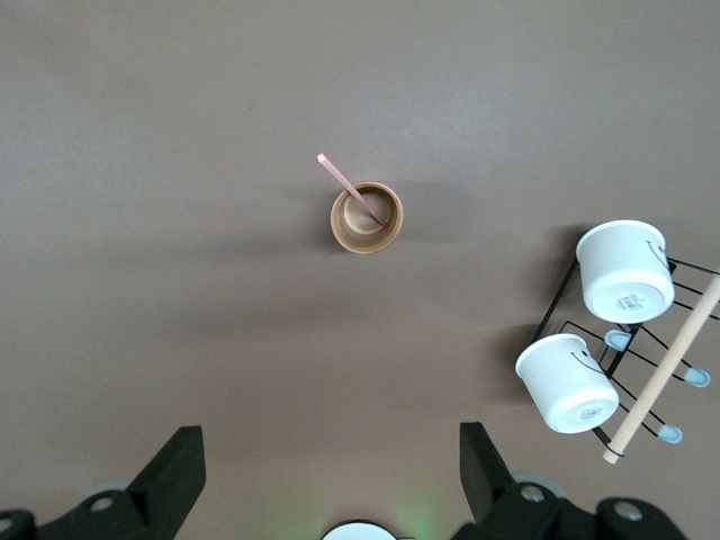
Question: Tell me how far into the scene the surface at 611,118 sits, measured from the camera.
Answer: I'd estimate 56.4 centimetres.

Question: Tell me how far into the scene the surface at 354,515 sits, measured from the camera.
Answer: I'd estimate 72.4 centimetres.

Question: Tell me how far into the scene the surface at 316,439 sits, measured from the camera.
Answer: I'd estimate 69.1 centimetres.

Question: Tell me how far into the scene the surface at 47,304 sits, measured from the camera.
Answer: I'd estimate 65.3 centimetres.

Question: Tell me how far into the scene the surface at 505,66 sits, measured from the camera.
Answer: I'd estimate 55.5 centimetres.

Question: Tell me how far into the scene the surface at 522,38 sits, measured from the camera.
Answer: I'd estimate 54.6 centimetres.

